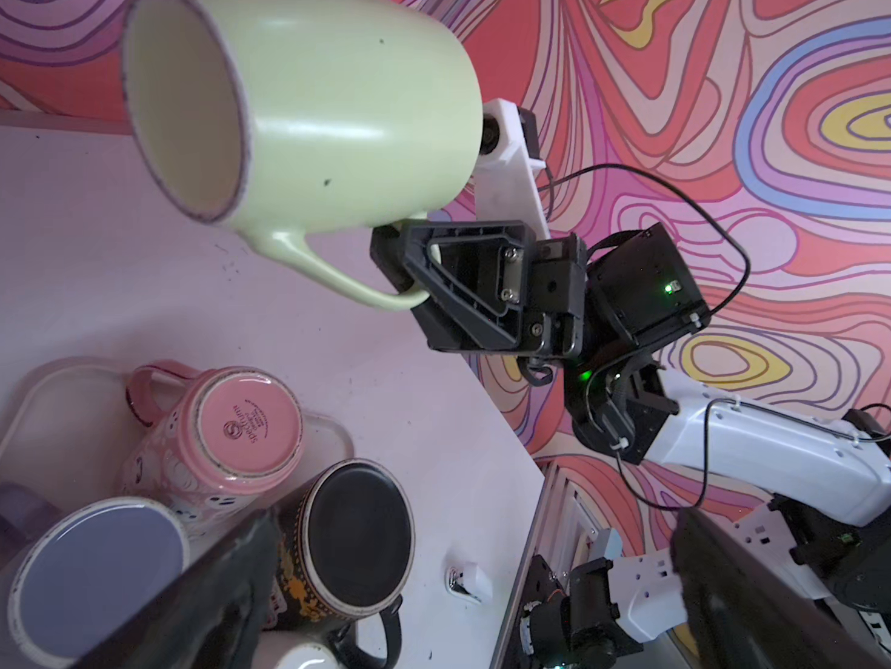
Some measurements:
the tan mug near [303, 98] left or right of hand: left
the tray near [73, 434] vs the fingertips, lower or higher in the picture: higher
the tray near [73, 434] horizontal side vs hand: left
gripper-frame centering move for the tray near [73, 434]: left 29.0 cm, then down 12.5 cm
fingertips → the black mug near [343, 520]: 25.0 cm
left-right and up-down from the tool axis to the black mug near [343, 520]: left 9.4 cm, then down 18.2 cm
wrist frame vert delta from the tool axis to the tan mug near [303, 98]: up 8.4 cm
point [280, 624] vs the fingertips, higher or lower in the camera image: lower
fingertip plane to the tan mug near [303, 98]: 6.6 cm
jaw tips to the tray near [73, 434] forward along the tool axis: 16.7 cm
